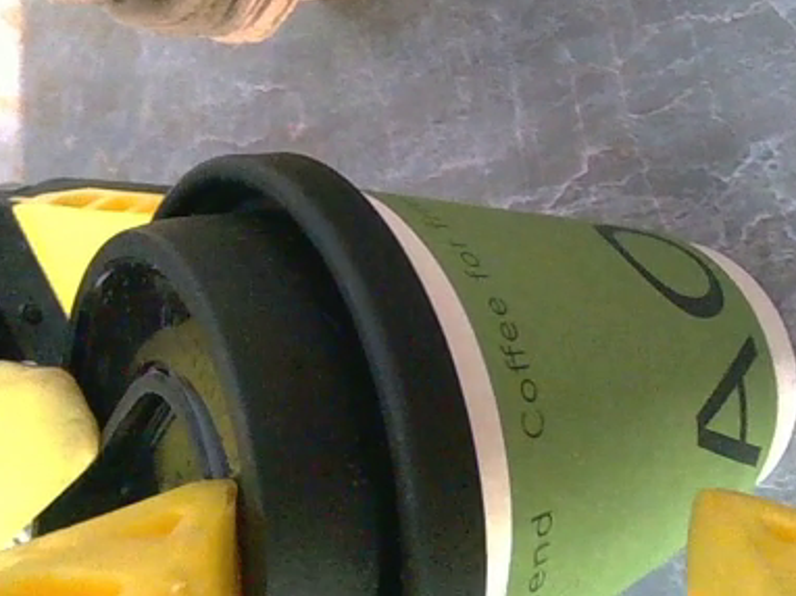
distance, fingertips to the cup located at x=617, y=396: 30mm
